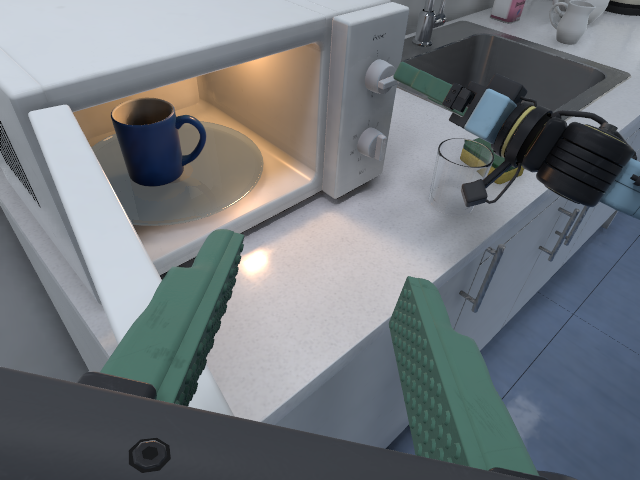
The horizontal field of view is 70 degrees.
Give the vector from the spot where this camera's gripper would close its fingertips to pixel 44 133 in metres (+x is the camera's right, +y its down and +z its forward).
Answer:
(-0.192, -0.088, 0.168)

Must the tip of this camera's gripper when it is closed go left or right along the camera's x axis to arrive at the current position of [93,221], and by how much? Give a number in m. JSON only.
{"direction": "left", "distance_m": 0.126}

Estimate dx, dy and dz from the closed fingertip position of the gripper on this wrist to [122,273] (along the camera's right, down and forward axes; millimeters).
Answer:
(-98, 3, 76)

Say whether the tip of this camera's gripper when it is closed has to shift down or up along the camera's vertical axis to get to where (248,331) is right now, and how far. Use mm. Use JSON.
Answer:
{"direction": "down", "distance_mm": 92}

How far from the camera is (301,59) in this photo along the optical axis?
593 millimetres

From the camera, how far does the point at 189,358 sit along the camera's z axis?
0.09 metres

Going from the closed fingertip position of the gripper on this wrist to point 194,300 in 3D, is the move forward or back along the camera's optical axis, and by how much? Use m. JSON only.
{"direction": "back", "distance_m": 0.047}

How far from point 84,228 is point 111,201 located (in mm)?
25

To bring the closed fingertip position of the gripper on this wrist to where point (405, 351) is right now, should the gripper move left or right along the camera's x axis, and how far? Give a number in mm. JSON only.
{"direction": "right", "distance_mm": 25}

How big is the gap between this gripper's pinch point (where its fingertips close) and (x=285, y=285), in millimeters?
436

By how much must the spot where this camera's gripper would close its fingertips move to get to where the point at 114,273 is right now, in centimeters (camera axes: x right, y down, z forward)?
(-10.2, 0.3, 7.5)

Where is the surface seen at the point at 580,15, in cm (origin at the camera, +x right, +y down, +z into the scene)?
(70.4, -60.6, 124.2)

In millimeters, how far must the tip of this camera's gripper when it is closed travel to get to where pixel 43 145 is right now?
256

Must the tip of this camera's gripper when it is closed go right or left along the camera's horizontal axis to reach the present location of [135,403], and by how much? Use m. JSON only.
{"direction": "left", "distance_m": 0.024}

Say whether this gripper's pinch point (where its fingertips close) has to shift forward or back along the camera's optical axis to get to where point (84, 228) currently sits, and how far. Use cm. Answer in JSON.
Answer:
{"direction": "forward", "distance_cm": 9.9}

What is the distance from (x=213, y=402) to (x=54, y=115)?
0.888ft

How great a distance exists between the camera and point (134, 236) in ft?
0.81

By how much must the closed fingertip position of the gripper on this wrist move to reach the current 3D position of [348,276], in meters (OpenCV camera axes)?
(0.037, 0.034, 0.448)

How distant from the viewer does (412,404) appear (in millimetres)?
116
